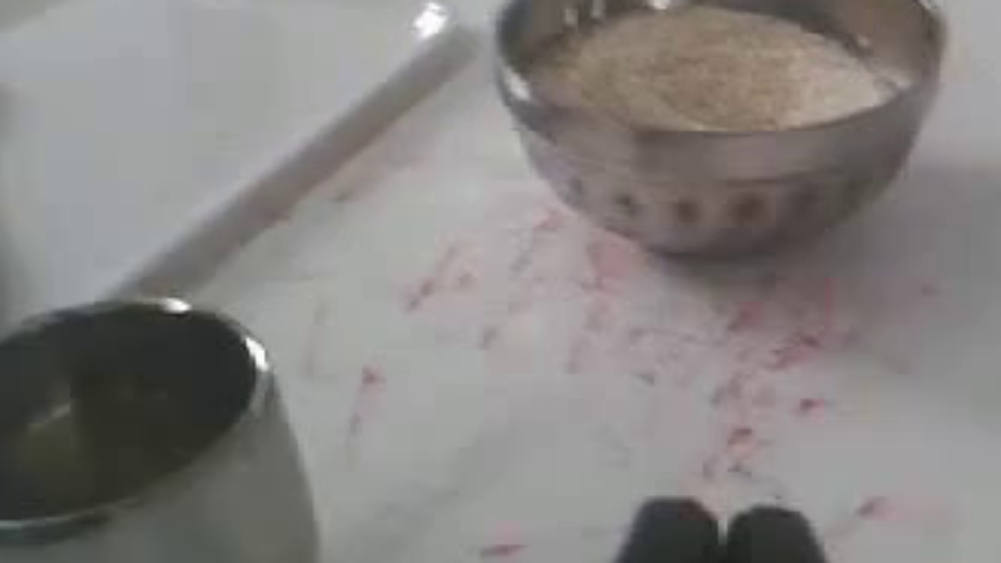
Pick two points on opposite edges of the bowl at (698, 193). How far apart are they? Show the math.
Actual span: about 12.8 cm
Edges: (503, 97), (932, 97)
Apparent span = 932 - 503 = 429 px
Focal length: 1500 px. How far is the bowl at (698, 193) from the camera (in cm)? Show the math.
Depth = focal length * actual span / apparent span = 1500 * 12.8 / 429 = 44.8 cm
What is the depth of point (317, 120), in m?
0.553
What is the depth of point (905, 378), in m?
0.429
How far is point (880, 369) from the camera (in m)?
0.432
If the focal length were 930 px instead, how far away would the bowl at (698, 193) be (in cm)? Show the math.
Depth = focal length * actual span / apparent span = 930 * 12.8 / 429 = 27.7 cm
